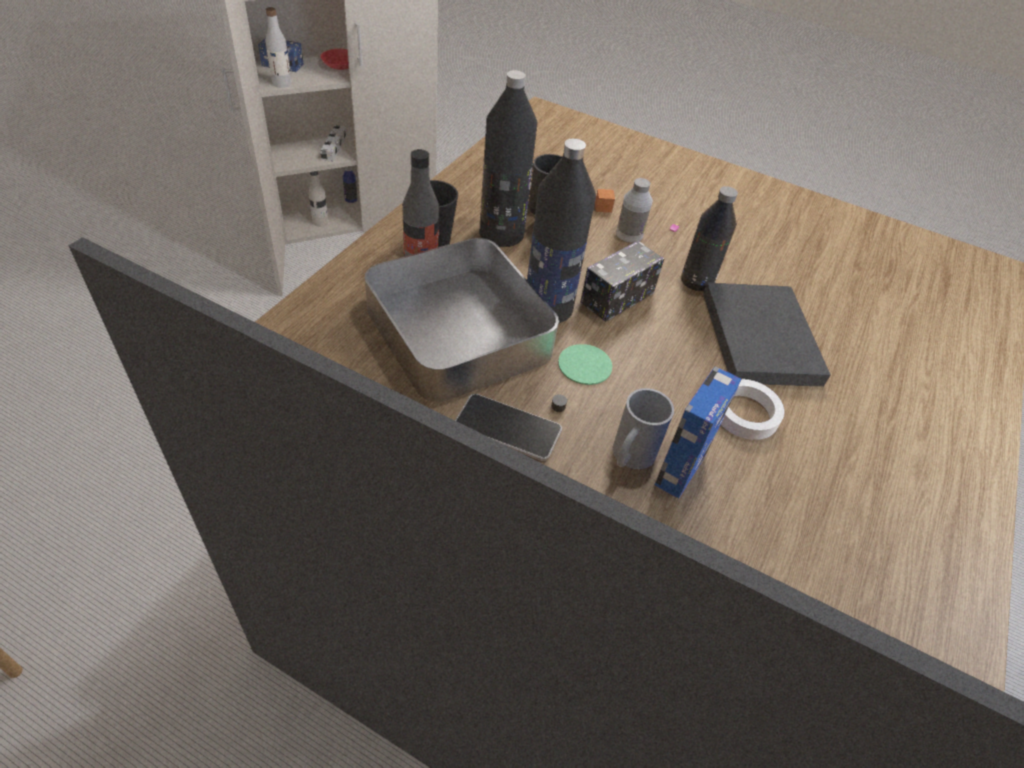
[request] depth of the bottle seen at (x=562, y=230)
[A] 1.81 m
[B] 1.09 m
[C] 0.65 m
[reply] B
[request] Camera-to-spot at (x=632, y=407) range?
[A] 1.03 m
[B] 0.61 m
[C] 1.74 m
[D] 2.95 m
[reply] A
[request] Which is farther out, the spot at (x=861, y=137) or the spot at (x=493, y=352)?
[A] the spot at (x=861, y=137)
[B] the spot at (x=493, y=352)
[reply] A
[request] Tell me if the spot at (x=679, y=482) is nearer to the camera than 2 m.
[A] Yes
[B] No
[reply] A
[request] the spot at (x=642, y=508) or the spot at (x=377, y=149) nearer to camera
[A] the spot at (x=377, y=149)
[B] the spot at (x=642, y=508)
[reply] B
